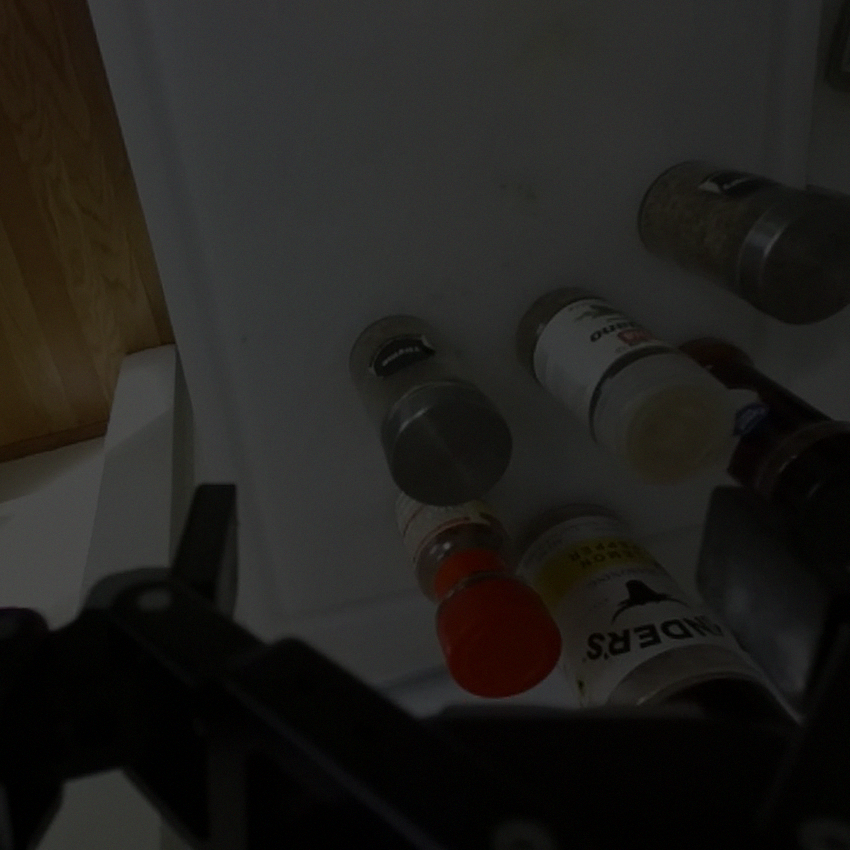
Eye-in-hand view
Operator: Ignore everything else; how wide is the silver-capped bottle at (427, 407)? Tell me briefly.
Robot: I'd put it at 39 millimeters.
